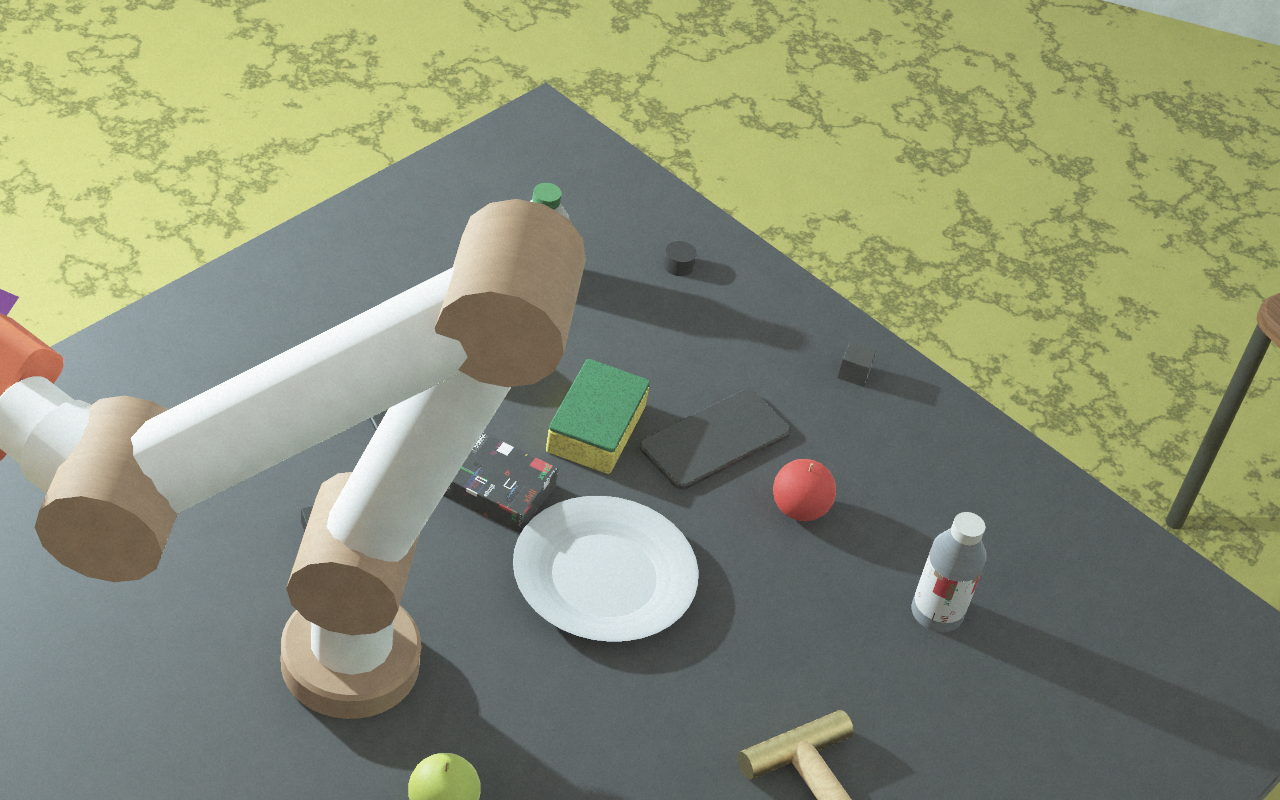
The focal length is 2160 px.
From where this photo was taken, how far away is the cube @ x=856, y=364? Report lengths in centimetres. Roughly is fine. Number only.
232
From where this photo was taken, how far away is the point at x=477, y=322? Report lengths in centimetres. Roughly is fine. Number only.
159
From where this photo was taken, how far away is the point at x=362, y=428? Report lengths in centimetres. Roughly is fine. Number only.
220
From where this photo was taken, how far away is the hammer @ x=802, y=754? Report lengths in centimetres. Roughly is fine. Number only.
196
From where this photo was taken, how far away is the sponge @ x=597, y=416? Report lengths in centimetres. Roughly is fine. Number only.
220
From where this photo was taken, how far away is the box @ x=502, y=483? Report lengths in centimetres. Roughly is fine. Number only.
214
What's the depth of the point at x=675, y=452 in this frame? Report lengths in centimetres. Roughly is fine. Number only.
222
